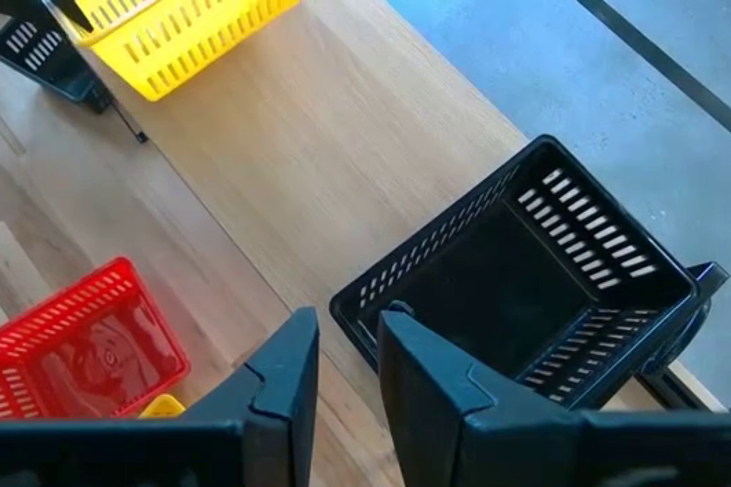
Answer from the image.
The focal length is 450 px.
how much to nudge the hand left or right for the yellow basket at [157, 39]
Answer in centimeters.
Left: 10 cm.
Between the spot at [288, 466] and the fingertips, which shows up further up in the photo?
The fingertips.
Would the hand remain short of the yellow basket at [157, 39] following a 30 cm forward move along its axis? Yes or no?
No.
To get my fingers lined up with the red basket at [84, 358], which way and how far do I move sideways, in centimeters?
Left: 21 cm.
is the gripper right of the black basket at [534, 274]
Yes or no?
No.
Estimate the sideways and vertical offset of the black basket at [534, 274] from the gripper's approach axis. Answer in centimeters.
Right: 13 cm, then down: 6 cm.
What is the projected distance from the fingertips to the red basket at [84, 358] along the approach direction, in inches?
10 in.
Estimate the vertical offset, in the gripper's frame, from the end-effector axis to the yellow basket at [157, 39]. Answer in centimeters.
Up: 8 cm.
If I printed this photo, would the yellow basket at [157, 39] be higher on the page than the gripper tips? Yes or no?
Yes.
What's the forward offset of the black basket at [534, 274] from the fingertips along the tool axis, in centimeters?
16 cm.
